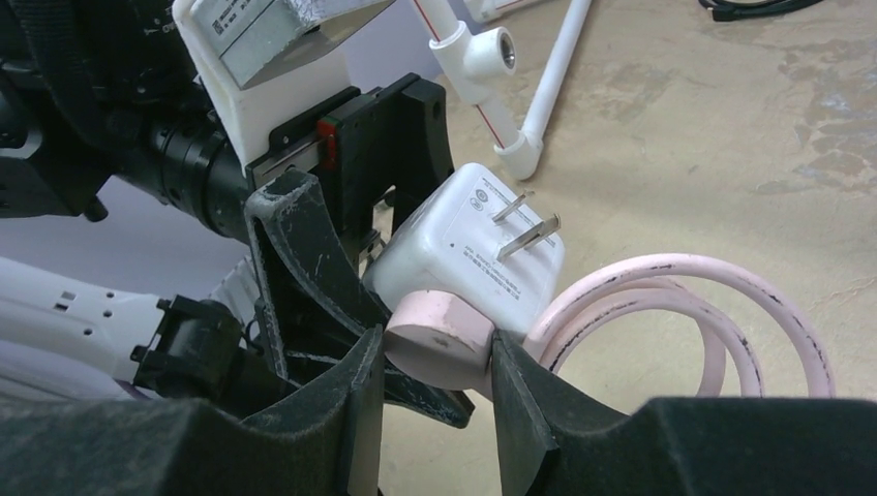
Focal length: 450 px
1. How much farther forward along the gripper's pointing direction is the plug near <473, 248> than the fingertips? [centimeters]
2.4 centimeters
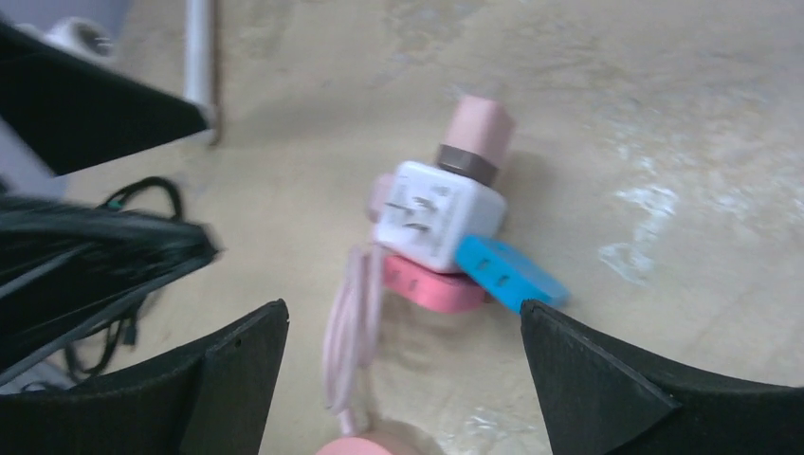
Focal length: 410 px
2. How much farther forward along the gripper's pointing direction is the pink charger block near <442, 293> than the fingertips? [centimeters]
4.6 centimeters
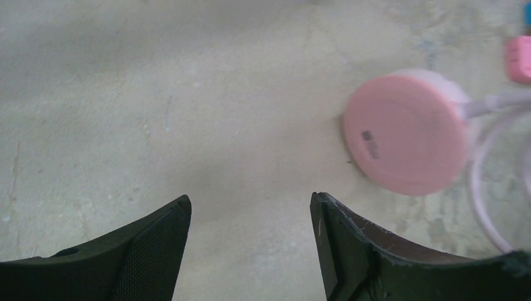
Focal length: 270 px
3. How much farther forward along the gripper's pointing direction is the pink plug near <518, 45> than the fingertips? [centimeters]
23.5 centimeters
